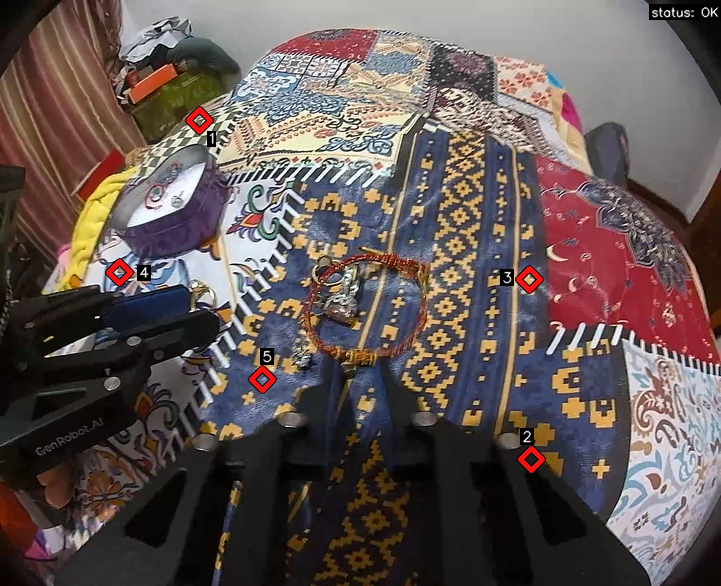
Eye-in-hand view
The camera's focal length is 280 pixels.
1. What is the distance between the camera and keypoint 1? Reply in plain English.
The z-distance from the camera to keypoint 1 is 0.245 metres.
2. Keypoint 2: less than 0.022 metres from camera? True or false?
False
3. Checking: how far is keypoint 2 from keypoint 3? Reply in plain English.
The estimated distance from keypoint 3 to keypoint 2 is 0.091 metres.
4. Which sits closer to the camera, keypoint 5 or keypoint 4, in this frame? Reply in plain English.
Comparing how far keypoint 5 and keypoint 4 are from the camera, the nearer is keypoint 5.
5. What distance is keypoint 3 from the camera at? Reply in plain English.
The z-distance from the camera to keypoint 3 is 0.117 metres.
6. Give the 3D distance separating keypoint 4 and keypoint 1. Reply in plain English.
The segment joining keypoint 4 and keypoint 1 has a length of 0.207 metres.
